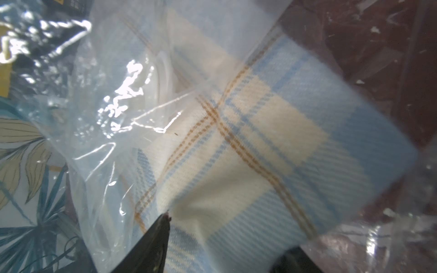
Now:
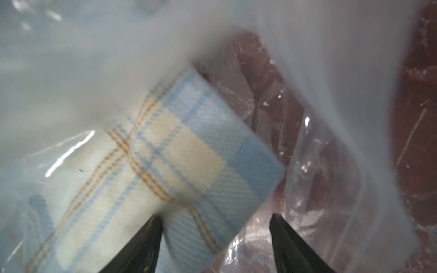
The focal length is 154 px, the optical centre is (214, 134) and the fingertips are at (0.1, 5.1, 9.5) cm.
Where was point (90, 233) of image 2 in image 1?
[181, 187]
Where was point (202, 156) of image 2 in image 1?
[297, 125]
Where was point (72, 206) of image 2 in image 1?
[169, 163]
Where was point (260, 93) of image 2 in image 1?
[353, 69]
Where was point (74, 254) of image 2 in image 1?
[167, 203]
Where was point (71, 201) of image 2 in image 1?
[168, 159]
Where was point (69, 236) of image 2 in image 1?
[165, 186]
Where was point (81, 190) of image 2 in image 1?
[175, 150]
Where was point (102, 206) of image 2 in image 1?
[194, 165]
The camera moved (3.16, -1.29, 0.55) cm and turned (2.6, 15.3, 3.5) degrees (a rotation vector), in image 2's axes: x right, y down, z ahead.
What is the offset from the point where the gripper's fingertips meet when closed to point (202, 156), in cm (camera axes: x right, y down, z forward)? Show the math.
Same point in image 1: (297, 125)
Lens distortion: small
Without the rotation = (297, 125) rotated by (-2.6, -15.3, -3.5) degrees = (249, 129)
Disparity in x = 249 - 202 = 47 px
Pixels from centre = 249 - 214 = 35 px
Depth = (focal length · move right - pixels from centre · move ahead) / disparity = (154 · 3.16 - 35 · 0.55) / 47 = (486.64 - 19.25) / 47 = 467.39 / 47 = 9.9 cm
Right of the camera = (x - centre x) · depth / focal length = (202 - 214) · 9.9 / 154 = -0.8 cm
Down from the camera = (y - centre y) · depth / focal length = (156 - 134) · 9.9 / 154 = 1.4 cm
From the fingertips = (right, down, depth) - fingertips = (-0.8, 1.4, 9.9) - (0.1, 5.1, 9.5) = (-0.9, -3.7, 0.4) cm
Between the fingers? no
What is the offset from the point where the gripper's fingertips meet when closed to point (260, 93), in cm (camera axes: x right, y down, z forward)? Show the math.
Same point in image 1: (353, 69)
Lens distortion: small
Without the rotation = (353, 69) rotated by (-2.6, -15.3, -3.5) degrees = (287, 81)
Disparity in x = 287 - 260 = 27 px
Pixels from centre = 287 - 214 = 73 px
Depth = (focal length · move right - pixels from centre · move ahead) / disparity = (154 · 3.16 - 73 · 0.55) / 27 = (486.64 - 40.15) / 27 = 446.49 / 27 = 16.5 cm
Right of the camera ≈ 5.0 cm
Down from the camera ≈ -4.1 cm
From the fingertips = (right, down, depth) - fingertips = (5.0, -4.1, 16.5) - (0.1, 5.1, 9.5) = (4.9, -9.2, 7.0) cm
Between the fingers? no
